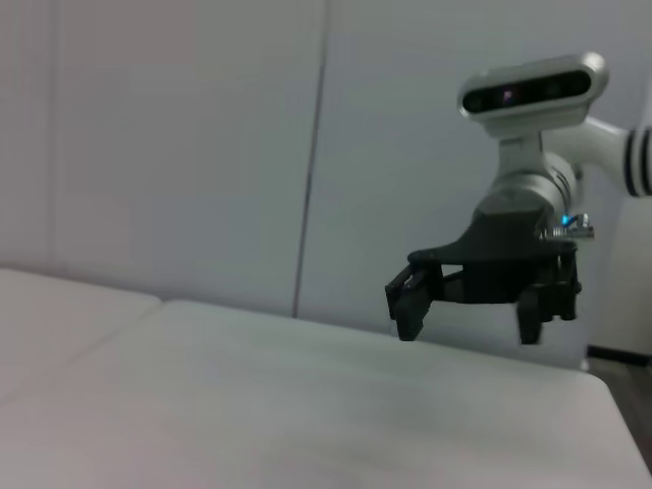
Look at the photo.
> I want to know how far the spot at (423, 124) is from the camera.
30.7 in
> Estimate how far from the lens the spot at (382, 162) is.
31.6 in
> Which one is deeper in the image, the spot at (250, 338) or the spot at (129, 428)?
the spot at (250, 338)
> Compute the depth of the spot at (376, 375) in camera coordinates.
28.0 in
